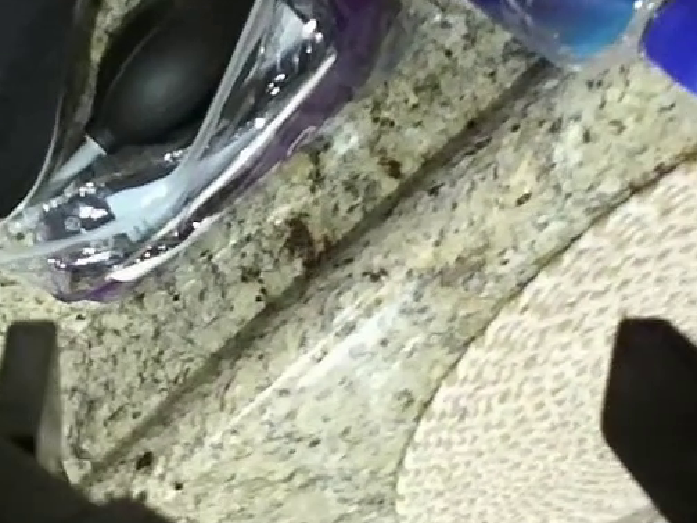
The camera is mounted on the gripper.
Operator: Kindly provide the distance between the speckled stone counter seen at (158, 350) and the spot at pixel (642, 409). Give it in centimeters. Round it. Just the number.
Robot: 37
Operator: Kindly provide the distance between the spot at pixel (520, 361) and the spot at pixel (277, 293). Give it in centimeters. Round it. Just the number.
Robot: 13
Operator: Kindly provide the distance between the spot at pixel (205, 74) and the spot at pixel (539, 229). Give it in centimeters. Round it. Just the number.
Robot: 17
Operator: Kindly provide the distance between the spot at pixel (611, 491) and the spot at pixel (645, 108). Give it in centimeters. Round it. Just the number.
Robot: 36
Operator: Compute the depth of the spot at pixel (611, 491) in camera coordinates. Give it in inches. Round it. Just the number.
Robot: 29
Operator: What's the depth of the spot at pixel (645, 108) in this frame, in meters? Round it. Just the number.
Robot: 0.44
